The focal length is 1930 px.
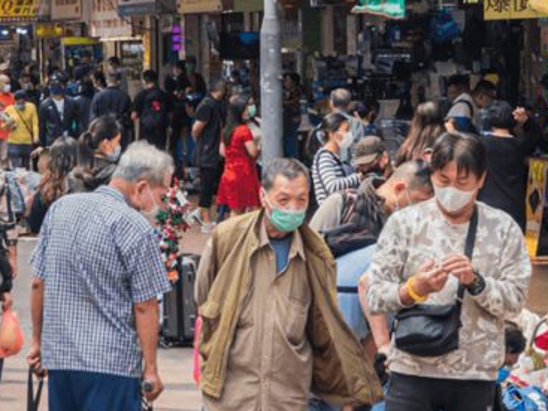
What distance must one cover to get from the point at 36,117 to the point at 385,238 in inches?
794

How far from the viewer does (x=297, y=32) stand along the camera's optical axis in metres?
25.8

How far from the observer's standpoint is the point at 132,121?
27.8m

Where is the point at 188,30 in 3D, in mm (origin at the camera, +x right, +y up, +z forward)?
(-1385, 2842, 31494)

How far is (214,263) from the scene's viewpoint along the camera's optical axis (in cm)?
815

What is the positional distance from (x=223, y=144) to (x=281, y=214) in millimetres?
14260

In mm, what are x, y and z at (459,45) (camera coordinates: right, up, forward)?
(1996, 1722, 20898)

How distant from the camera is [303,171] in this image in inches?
318

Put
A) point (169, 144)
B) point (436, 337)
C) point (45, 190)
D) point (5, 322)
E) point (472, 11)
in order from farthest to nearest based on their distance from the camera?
point (169, 144), point (472, 11), point (45, 190), point (5, 322), point (436, 337)

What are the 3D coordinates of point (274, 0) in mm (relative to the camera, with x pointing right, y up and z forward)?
(0, 1677, 15880)

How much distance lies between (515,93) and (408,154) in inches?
271

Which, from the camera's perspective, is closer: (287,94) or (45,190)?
(45,190)

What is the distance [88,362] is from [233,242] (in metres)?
0.78

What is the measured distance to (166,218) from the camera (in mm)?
14033

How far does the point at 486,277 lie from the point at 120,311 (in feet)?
5.07

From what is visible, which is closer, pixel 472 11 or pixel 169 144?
pixel 472 11

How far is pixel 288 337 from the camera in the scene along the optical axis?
26.4ft

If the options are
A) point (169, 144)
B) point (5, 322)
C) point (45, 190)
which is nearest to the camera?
point (5, 322)

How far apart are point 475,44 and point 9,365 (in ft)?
26.8

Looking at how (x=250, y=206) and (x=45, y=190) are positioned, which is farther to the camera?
(x=250, y=206)

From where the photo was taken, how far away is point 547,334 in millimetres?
11083

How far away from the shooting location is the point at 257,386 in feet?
26.2

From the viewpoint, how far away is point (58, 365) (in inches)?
318
